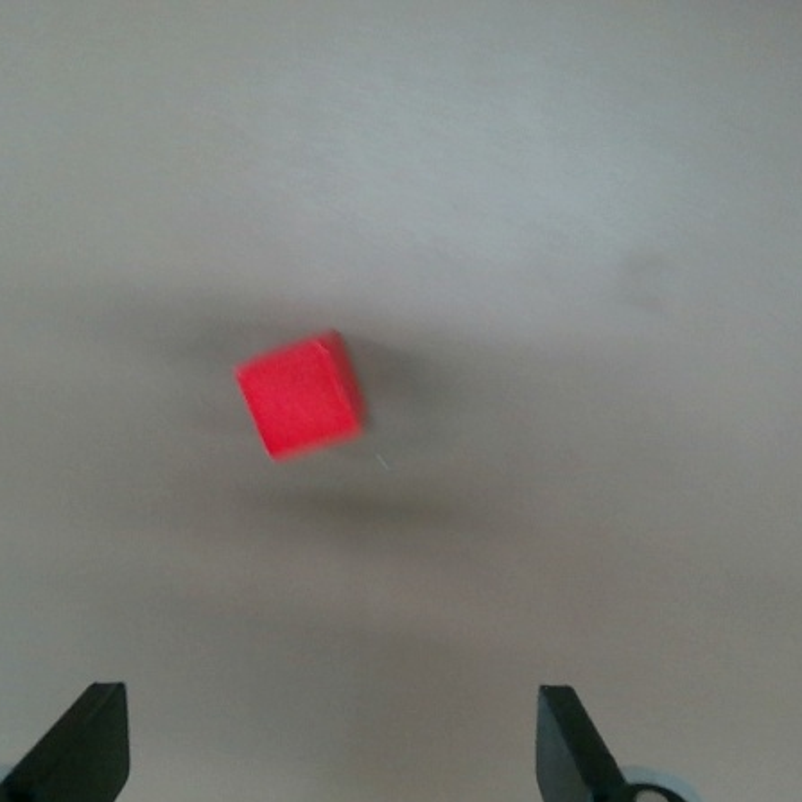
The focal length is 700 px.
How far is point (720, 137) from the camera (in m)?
0.34
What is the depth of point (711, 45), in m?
0.33
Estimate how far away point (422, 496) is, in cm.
40.1
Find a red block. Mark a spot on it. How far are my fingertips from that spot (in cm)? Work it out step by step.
Where the fingertips would meet: pixel (335, 701), depth: about 16.4 cm
Red block: pixel (298, 386), depth: about 33.7 cm
Ahead = object depth - fingertip depth = 33.7 - 16.4 = 17.3 cm
Right of the fingertips: about -2.8 cm
Down from the fingertips: about -8.7 cm
Total distance = sqrt(ahead^2 + right^2 + down^2) = sqrt(17.3^2 + (-2.8)^2 + (-8.7)^2) = 19.6 cm
